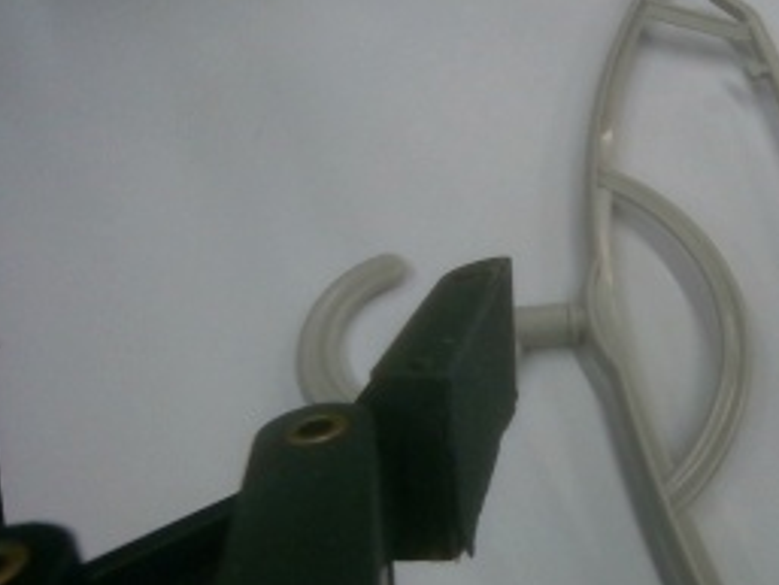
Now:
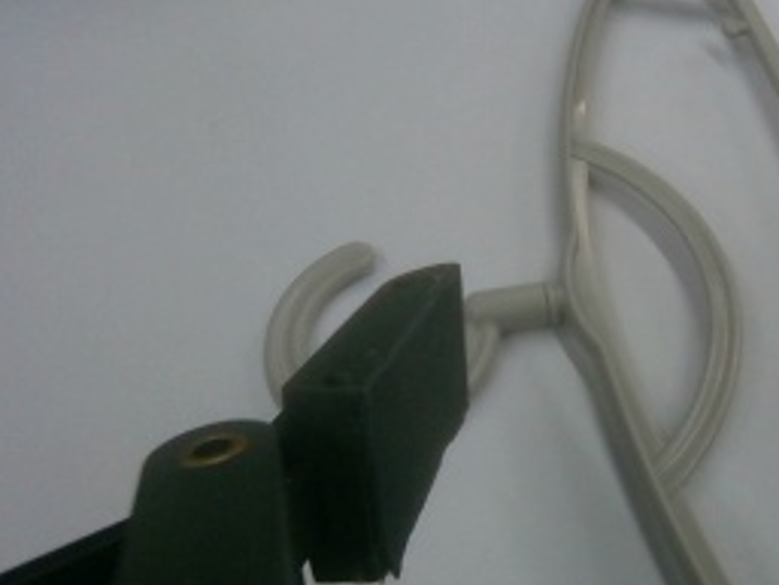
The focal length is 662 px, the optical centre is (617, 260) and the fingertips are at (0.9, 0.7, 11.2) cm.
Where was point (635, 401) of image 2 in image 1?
[647, 421]
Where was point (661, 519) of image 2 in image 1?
[668, 535]
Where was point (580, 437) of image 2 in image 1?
[594, 455]
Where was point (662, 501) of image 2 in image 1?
[670, 518]
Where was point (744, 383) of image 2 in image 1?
[750, 412]
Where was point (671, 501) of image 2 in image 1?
[678, 519]
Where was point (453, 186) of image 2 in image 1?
[482, 205]
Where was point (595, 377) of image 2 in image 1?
[611, 399]
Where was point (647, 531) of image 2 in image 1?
[654, 547]
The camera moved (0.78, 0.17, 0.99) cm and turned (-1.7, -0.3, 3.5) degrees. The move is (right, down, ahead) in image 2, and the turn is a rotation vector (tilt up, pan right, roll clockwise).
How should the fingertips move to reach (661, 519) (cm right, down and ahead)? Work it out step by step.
In image 1: (668, 535)
Lens distortion: small
Corrected for the turn = (668, 535) rotated by (1.7, 0.3, -3.5) degrees = (687, 509)
Disparity in x = 687 − 661 = 26 px
Pixels from centre = 687 − 617 = 70 px
Depth = (focal length × move right − pixels from centre × move ahead) ÷ disparity = (662 × 0.78 − 70 × 0.99) ÷ 26 = (516.36 − 69.3) ÷ 26 = 447.06 ÷ 26 = 17.2 cm
Right of the camera = (x − centre x) × depth ÷ focal length = (661 − 617) × 17.2 ÷ 662 = 1.1 cm
Down from the camera = (y − centre y) × depth ÷ focal length = (519 − 260) × 17.2 ÷ 662 = 6.7 cm
Offset = (right, down, depth) − fingertips = (1.1, 6.7, 17.2) − (0.9, 0.7, 11.2) = (0.2, 6.0, 6.0) cm
Would closing now pinch that exact spot? no
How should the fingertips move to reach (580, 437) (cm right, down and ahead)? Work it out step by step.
In image 1: (594, 455)
Lens distortion: small
Corrected for the turn = (594, 455) rotated by (1.7, 0.3, -3.5) degrees = (609, 435)
Disparity in x = 609 − 580 = 29 px
Pixels from centre = 609 − 617 = -8 px
Depth = (focal length × move right − pixels from centre × move ahead) ÷ disparity = (662 × 0.78 − (-8) × 0.99) ÷ 29 = (516.36 − (-7.92)) ÷ 29 = 524.28 ÷ 29 = 18.1 cm
Right of the camera = (x − centre x) × depth ÷ focal length = (580 − 617) × 18.1 ÷ 662 = -1.0 cm
Down from the camera = (y − centre y) × depth ÷ focal length = (437 − 260) × 18.1 ÷ 662 = 4.8 cm
Offset = (right, down, depth) − fingertips = (-1.0, 4.8, 18.1) − (0.9, 0.7, 11.2) = (-1.9, 4.1, 6.9) cm
Would closing now pinch that exact spot? no
